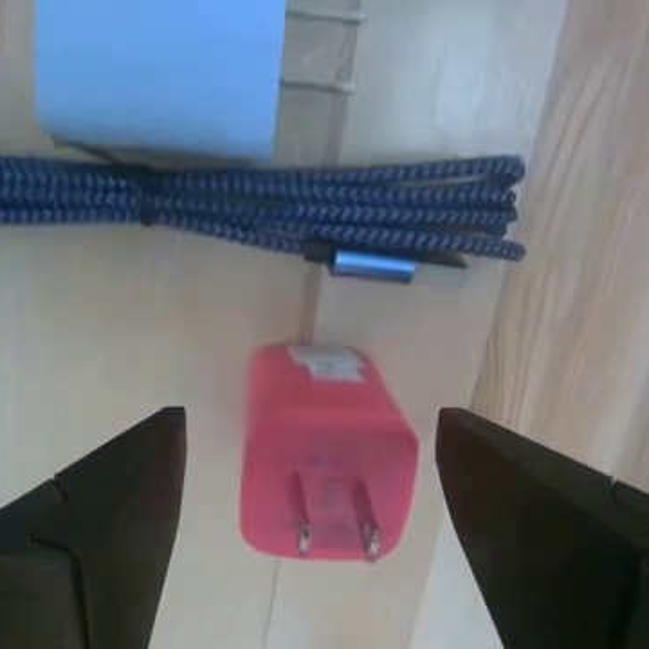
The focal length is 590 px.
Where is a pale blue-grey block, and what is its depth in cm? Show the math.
Location: (159, 65)
Endpoints: (35, 82), (282, 82)
Size in the image = 282 - 35 = 247 px
Actual size: about 4.4 cm
Distance from the camera = focal length * actual size / size in the image = 590 * 4.4 / 247 = 10.5 cm
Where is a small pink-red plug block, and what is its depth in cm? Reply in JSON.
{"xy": [330, 449], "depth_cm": 11.2}
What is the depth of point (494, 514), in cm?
8.5
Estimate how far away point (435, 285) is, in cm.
14.2
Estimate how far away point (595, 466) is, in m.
0.158
